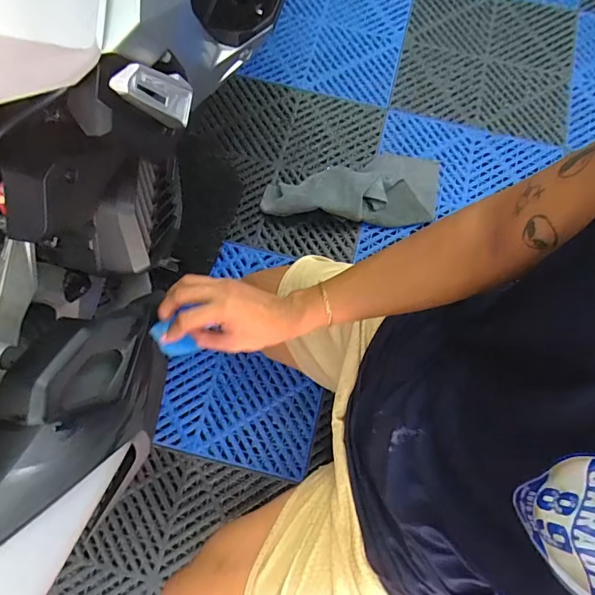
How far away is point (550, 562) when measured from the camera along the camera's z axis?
0.264 meters

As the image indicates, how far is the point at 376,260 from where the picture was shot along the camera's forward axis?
0.471 metres

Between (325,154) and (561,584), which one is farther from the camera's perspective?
(325,154)

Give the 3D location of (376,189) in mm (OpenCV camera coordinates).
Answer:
(158, -217, 883)

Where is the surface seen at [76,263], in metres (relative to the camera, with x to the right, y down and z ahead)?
(-0.239, -0.037, 0.477)

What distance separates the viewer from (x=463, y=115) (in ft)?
3.280

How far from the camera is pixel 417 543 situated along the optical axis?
45.8 cm

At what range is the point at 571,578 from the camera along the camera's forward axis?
0.811 feet

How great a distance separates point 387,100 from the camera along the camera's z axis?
1.009m

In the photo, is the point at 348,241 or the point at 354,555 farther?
the point at 348,241

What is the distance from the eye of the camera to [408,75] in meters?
1.028

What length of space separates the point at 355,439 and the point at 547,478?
0.870 feet

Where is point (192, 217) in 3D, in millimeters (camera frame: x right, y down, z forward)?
(-209, -158, 873)

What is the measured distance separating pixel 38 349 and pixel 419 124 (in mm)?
887

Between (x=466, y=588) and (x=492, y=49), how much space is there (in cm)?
112.2

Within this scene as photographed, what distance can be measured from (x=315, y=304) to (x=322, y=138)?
1.926 feet

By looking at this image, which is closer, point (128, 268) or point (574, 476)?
point (574, 476)

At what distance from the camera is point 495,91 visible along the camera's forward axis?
1022mm

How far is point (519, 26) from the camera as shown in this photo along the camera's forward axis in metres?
1.071

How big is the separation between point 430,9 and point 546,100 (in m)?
0.372

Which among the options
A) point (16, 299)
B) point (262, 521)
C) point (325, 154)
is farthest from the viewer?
point (325, 154)

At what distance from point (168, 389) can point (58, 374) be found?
43.4cm

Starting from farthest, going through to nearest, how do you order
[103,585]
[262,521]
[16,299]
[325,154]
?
[325,154] → [103,585] → [262,521] → [16,299]
